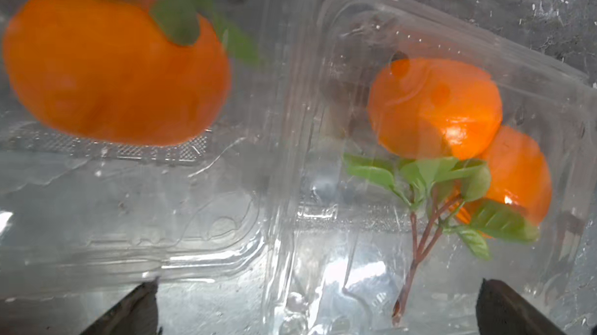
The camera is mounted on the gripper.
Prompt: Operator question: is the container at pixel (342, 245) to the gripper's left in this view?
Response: no

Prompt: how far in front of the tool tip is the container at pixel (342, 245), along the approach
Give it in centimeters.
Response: around 8.7cm

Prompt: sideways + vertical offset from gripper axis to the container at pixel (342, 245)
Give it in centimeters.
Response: right: 1.4cm, down: 7.0cm

